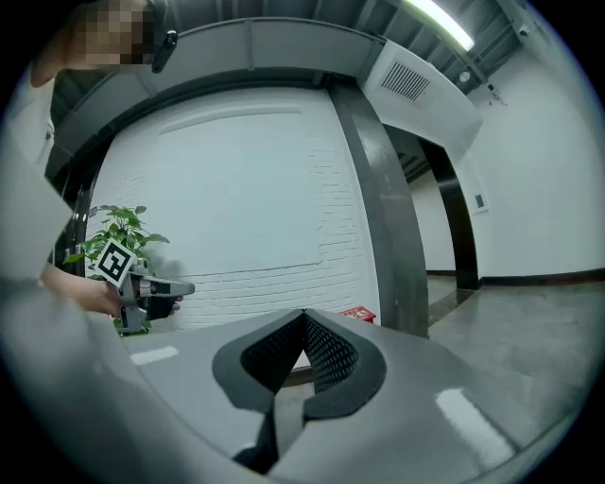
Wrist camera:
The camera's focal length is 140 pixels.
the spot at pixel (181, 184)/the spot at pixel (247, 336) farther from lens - the spot at pixel (181, 184)
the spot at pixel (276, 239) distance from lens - 105 cm
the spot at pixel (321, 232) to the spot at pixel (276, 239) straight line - 36 cm
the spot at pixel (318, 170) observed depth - 118 cm
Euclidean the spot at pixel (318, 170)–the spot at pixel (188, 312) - 161 cm
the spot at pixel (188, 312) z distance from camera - 88 cm
